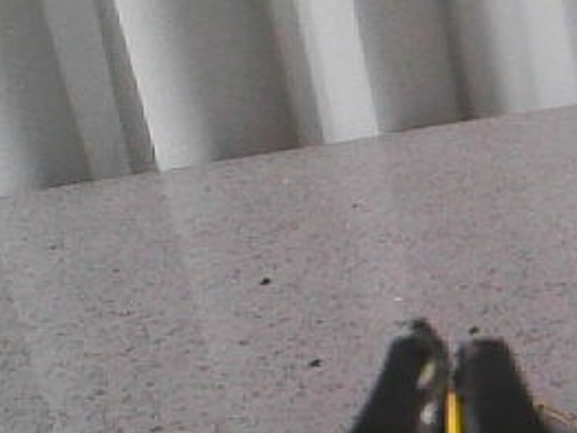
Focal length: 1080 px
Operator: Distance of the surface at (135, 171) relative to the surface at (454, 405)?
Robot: About 656 mm.
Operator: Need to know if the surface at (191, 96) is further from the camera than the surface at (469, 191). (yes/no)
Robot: Yes.
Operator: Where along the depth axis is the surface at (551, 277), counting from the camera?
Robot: About 423 mm.
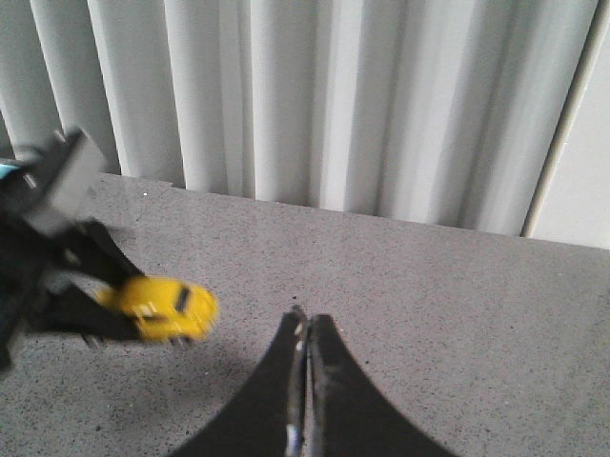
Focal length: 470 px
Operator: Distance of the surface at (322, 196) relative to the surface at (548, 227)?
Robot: About 327 mm.
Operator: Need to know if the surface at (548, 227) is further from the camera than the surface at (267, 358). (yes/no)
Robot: Yes.
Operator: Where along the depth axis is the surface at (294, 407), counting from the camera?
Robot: About 74 mm.
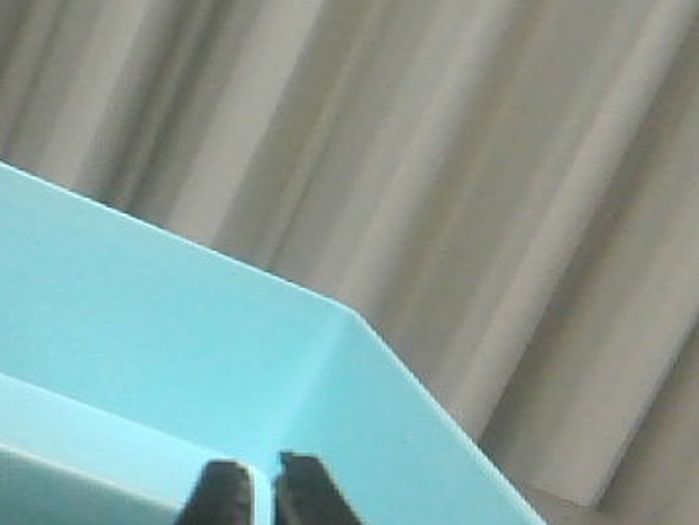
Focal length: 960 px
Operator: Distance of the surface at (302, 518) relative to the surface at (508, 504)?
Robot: About 219 mm.
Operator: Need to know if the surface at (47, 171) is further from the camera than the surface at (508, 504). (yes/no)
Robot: Yes.
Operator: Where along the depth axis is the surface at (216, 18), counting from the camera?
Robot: About 659 mm.
